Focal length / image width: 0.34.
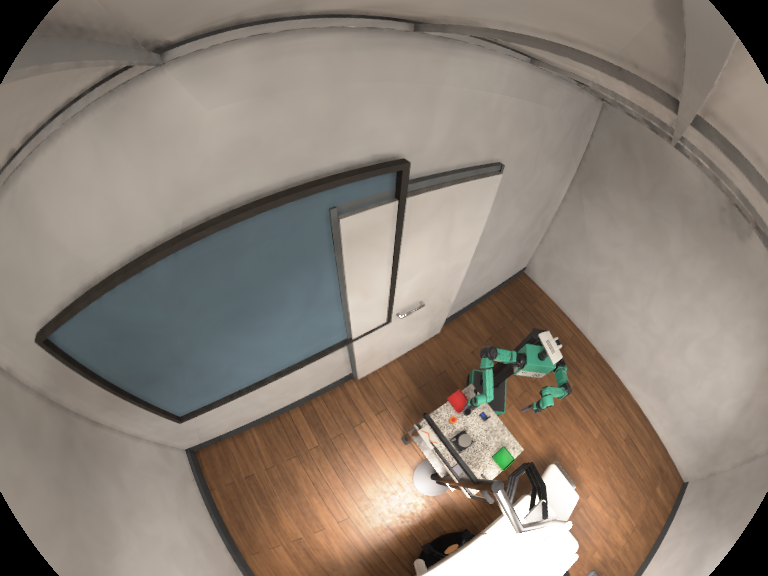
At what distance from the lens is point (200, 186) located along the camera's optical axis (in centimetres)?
65.7

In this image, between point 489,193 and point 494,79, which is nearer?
point 494,79

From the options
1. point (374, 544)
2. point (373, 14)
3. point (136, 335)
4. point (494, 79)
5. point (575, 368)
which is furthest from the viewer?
point (575, 368)

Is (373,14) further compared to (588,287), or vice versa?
(588,287)

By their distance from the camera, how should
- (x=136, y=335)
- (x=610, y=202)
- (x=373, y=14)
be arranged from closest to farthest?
(x=373, y=14) < (x=136, y=335) < (x=610, y=202)

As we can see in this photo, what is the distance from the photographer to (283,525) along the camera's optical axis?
1622 mm

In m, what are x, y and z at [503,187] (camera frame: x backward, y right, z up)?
(-1.674, 0.869, 0.731)

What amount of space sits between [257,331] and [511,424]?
264.1 cm

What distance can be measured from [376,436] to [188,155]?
258.6 cm

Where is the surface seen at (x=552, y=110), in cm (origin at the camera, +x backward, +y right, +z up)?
(-129.7, 120.9, 127.4)

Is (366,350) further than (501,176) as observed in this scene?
Yes

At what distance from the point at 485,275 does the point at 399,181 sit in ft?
6.65

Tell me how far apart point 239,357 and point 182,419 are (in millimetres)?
849

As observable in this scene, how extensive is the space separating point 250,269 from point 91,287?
0.72m

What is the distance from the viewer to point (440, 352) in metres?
2.89

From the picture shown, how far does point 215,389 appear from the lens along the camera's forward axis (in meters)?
1.39

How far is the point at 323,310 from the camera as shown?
146.6 centimetres

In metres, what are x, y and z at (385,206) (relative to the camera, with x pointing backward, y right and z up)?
(-1.117, 0.007, 0.359)

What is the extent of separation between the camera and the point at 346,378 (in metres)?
2.55

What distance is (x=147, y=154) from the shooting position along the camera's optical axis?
46.9 centimetres

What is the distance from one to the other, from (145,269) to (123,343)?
46.1 cm

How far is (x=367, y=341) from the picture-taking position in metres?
2.04

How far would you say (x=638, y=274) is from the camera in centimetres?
203.9
